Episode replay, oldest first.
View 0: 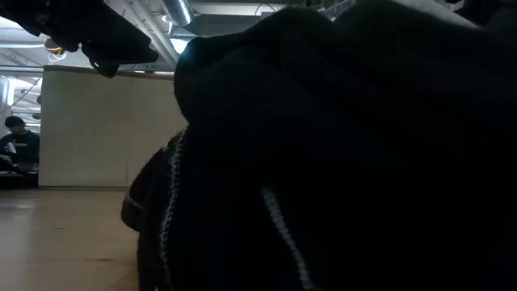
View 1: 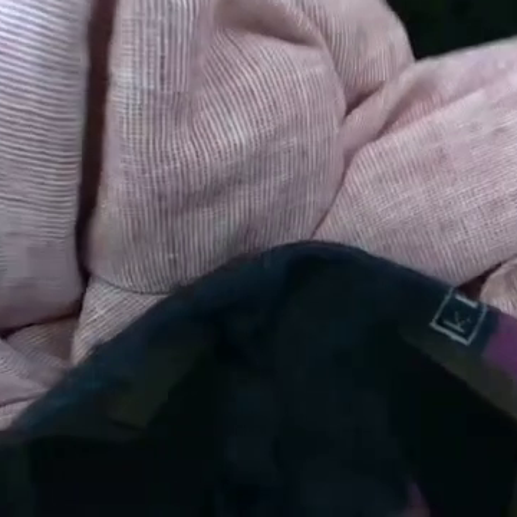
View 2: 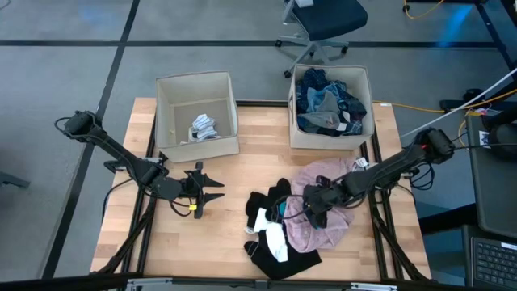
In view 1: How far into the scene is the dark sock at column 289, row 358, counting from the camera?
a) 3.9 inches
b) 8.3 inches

a)

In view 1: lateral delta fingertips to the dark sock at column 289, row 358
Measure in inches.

0.2 inches left.

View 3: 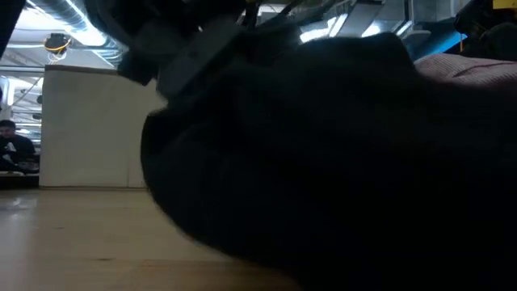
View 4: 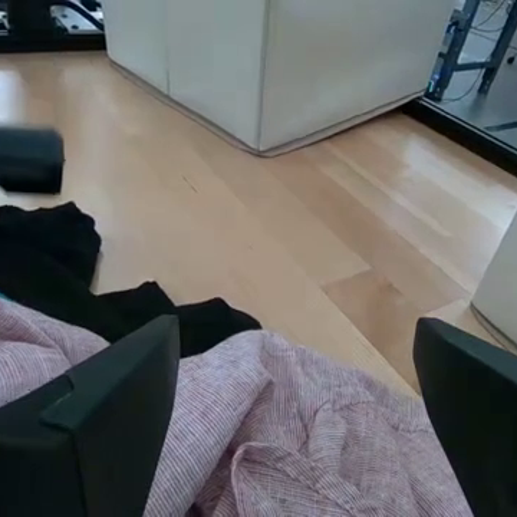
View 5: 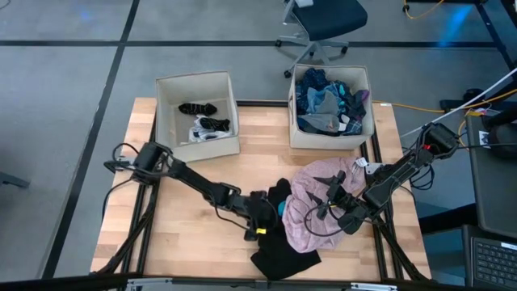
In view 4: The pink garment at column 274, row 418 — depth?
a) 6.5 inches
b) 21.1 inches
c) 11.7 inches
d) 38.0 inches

a)

